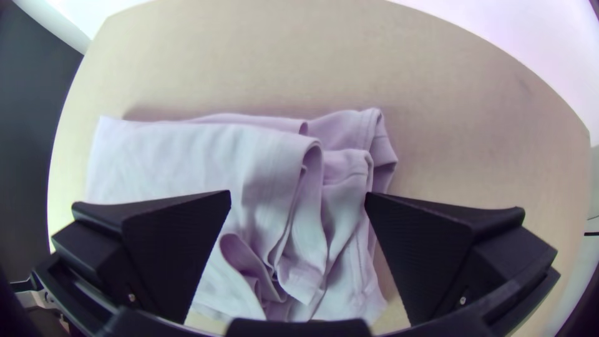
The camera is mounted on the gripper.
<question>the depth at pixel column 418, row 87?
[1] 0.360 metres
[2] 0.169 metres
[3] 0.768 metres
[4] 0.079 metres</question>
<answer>2</answer>
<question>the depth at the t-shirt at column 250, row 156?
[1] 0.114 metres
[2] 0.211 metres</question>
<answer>1</answer>
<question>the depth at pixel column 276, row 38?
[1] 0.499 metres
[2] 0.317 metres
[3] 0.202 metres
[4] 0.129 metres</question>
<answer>3</answer>
